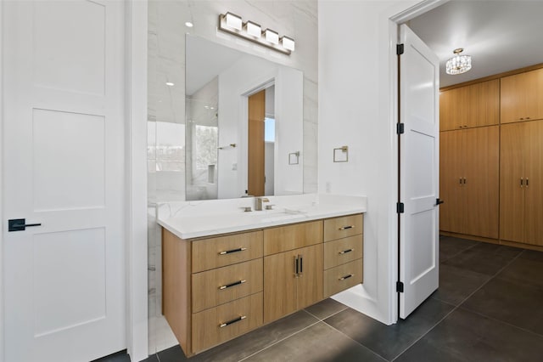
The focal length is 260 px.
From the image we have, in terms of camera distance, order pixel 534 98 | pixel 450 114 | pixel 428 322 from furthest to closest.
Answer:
pixel 450 114
pixel 534 98
pixel 428 322

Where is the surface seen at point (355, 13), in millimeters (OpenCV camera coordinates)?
(778, -1544, 2396)

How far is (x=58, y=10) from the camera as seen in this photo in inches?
63.0

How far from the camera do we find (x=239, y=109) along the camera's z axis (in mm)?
2264

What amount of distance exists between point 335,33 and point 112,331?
3.14 m

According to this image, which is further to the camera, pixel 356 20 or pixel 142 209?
pixel 356 20

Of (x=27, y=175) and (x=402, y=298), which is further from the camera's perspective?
(x=402, y=298)

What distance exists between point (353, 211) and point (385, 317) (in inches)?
35.7

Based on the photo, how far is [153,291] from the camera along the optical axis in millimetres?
1790

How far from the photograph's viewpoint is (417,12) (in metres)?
2.01

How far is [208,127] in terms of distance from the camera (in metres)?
2.03

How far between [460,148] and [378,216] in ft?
12.4

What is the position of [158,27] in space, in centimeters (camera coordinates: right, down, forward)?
(-77, -105, 178)

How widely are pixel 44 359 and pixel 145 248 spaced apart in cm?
84

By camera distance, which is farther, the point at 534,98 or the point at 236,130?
the point at 534,98

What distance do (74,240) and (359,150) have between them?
7.47 ft

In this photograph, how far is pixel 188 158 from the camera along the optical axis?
1.93m

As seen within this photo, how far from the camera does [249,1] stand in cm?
222

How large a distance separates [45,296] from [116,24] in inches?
71.0

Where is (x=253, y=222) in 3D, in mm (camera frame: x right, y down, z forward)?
(-113, 254, 1605)

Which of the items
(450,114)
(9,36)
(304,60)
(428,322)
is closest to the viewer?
(9,36)

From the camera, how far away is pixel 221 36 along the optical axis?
81.9 inches

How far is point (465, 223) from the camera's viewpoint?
15.7 feet
